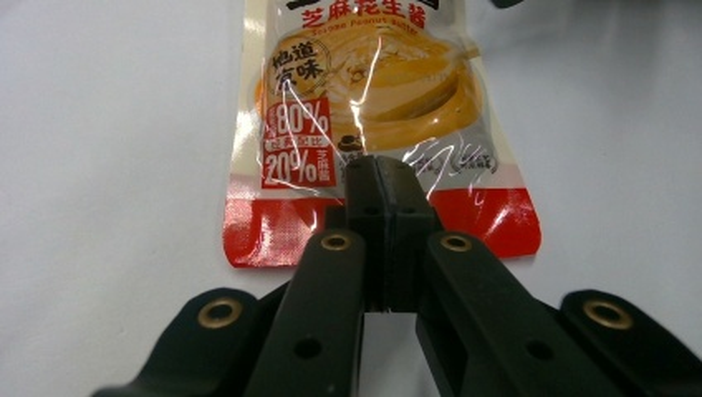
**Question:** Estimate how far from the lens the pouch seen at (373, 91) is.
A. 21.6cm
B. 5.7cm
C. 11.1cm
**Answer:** C

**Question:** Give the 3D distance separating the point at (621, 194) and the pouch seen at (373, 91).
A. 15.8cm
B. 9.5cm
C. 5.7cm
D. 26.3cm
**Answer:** B

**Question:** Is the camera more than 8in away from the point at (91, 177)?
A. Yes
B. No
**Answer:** B

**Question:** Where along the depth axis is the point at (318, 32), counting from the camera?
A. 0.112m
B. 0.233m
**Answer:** A

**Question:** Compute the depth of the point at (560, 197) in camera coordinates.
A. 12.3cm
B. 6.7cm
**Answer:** A

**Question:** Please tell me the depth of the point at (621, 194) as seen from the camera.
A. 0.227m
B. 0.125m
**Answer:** B

